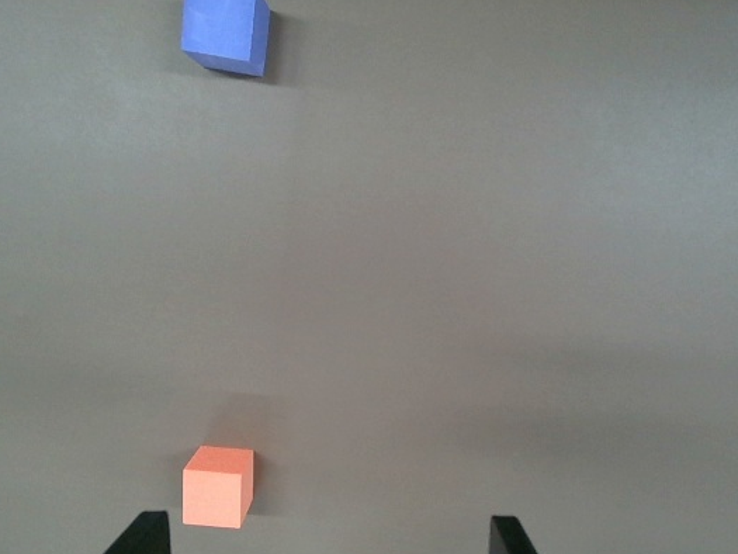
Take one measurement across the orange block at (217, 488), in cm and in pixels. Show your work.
Physical span ≈ 8.2 cm
Endpoints: (216, 526), (220, 447)
Apparent span = √((220 − 216)² + (526 − 447)²) = 79 px
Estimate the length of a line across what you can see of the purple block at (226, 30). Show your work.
Physical span ≈ 7.9 cm
Endpoints: (182, 27), (269, 33)
Apparent span = √((269 − 182)² + (33 − 27)²) = 87 px
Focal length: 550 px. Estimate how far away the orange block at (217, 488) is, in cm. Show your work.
Depth = focal length × physical span ÷ apparent span = 550 × 8.2 ÷ 79 = 57.1 cm
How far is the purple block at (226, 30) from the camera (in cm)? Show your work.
Depth = focal length × physical span ÷ apparent span = 550 × 7.9 ÷ 87 = 49.9 cm
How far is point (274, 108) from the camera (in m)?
0.530
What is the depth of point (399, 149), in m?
0.539
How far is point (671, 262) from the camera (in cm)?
56.4
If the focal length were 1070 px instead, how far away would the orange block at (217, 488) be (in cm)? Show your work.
Depth = focal length × physical span ÷ apparent span = 1070 × 8.2 ÷ 79 = 111.1 cm
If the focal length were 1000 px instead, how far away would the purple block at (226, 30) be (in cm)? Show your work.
Depth = focal length × physical span ÷ apparent span = 1000 × 7.9 ÷ 87 = 90.8 cm
